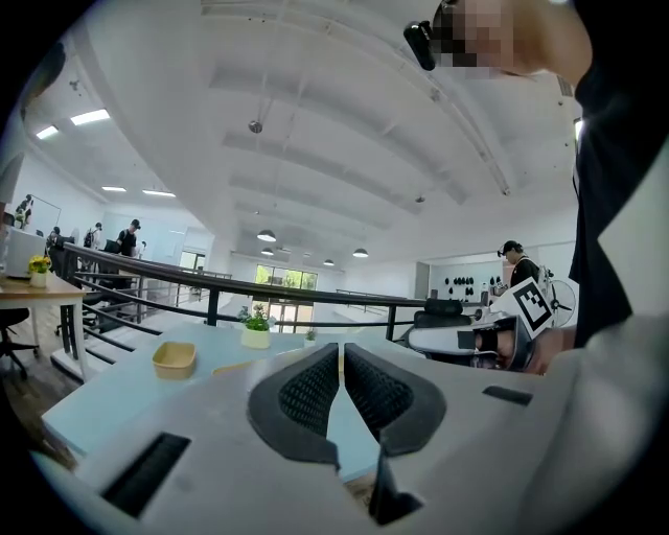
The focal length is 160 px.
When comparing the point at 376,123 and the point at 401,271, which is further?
the point at 401,271

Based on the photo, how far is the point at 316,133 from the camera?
2352mm

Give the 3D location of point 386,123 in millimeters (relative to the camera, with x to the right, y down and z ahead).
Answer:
(770, -2301, 1978)

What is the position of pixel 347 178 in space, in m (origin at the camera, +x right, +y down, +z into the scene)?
(0.216, -2.079, 3.438)

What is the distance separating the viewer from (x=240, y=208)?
15.240 feet

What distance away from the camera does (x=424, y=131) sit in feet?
6.232

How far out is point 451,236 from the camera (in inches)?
143.56

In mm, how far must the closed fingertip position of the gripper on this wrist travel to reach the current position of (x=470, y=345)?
143

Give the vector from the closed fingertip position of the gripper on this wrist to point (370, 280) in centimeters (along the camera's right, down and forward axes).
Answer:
(126.6, 51.0, 606.2)

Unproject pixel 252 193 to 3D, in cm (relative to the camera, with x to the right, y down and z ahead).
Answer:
(-250.0, -211.8, 404.7)

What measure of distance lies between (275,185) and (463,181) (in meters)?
4.667

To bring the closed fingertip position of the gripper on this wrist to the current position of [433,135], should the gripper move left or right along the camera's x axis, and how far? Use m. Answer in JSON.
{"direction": "right", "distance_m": 1.551}

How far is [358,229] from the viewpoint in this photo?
5689mm

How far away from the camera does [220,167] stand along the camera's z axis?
274.9 cm

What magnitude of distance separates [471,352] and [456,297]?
5.960m

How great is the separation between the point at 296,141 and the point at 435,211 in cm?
401.2

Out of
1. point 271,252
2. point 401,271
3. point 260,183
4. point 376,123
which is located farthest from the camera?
point 271,252

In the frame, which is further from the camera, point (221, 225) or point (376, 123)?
point (221, 225)

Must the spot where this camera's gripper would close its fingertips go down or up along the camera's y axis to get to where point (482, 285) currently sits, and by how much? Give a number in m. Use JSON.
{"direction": "down", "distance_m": 0.551}

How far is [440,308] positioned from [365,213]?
162.60 inches

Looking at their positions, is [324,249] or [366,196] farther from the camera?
[324,249]

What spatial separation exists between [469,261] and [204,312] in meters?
6.003

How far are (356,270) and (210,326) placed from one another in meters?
5.994

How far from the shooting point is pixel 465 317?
1131 mm

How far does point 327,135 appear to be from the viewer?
238.8 cm

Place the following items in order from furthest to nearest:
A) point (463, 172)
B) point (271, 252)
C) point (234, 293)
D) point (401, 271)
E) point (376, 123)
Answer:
point (271, 252) → point (401, 271) → point (463, 172) → point (376, 123) → point (234, 293)

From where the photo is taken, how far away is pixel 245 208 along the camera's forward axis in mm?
4703
